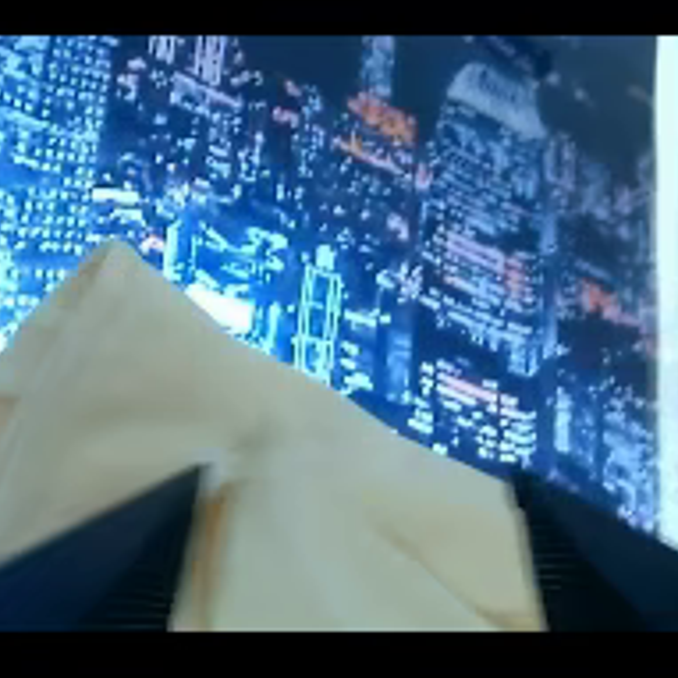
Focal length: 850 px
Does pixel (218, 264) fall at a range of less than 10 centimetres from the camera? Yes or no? No.
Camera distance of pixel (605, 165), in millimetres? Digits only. 399
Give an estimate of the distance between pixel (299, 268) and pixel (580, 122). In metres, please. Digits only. 0.175
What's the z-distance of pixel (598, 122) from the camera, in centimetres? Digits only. 40.8
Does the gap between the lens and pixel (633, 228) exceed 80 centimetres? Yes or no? No.
